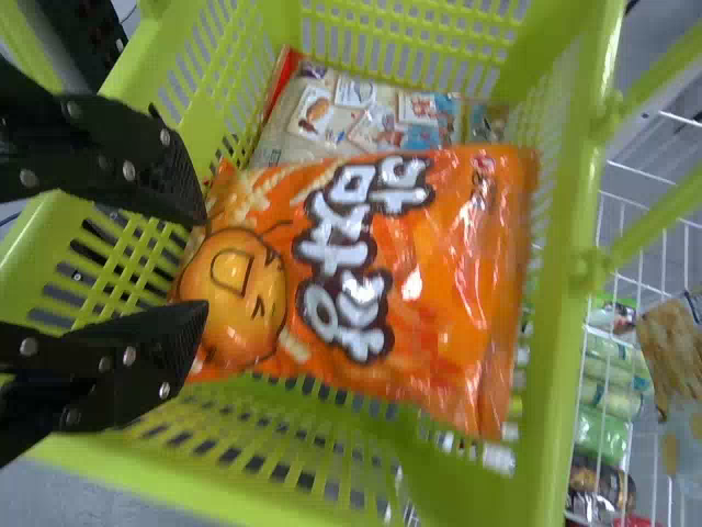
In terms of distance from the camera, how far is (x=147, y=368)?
0.138 m

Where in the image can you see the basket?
[570, 328]

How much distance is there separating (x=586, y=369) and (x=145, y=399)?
62.3 cm

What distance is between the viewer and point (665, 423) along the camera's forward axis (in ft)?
1.213

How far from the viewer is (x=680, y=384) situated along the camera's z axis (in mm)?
358

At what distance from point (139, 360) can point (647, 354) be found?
17.05 inches

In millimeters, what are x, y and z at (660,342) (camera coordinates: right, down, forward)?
(273, 73, 384)

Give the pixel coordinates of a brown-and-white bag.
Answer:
[355,115]

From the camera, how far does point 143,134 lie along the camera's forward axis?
0.135m

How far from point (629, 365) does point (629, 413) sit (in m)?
0.068

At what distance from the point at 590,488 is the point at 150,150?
64.9cm

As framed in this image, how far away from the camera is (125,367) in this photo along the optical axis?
0.423 feet

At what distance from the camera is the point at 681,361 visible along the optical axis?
361mm

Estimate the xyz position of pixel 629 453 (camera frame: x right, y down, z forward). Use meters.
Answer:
(0.376, 0.267, 0.590)

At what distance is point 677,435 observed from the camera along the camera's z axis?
35.3 cm

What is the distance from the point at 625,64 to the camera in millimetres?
1658

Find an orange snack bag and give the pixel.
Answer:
(373, 284)
